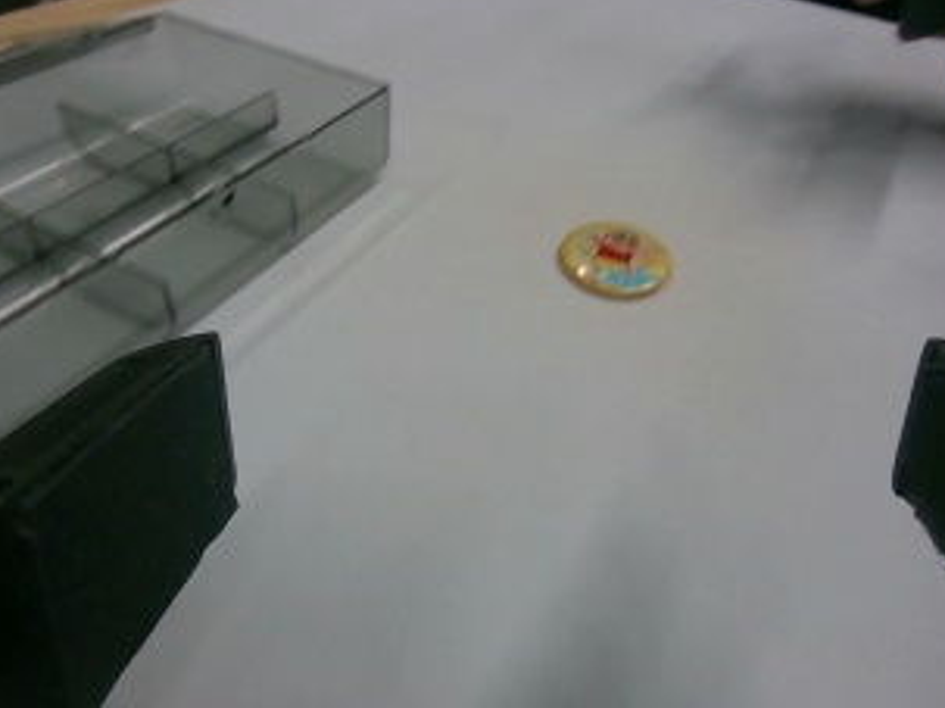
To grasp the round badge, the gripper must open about 4 centimeters.
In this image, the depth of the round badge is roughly 27 centimeters.
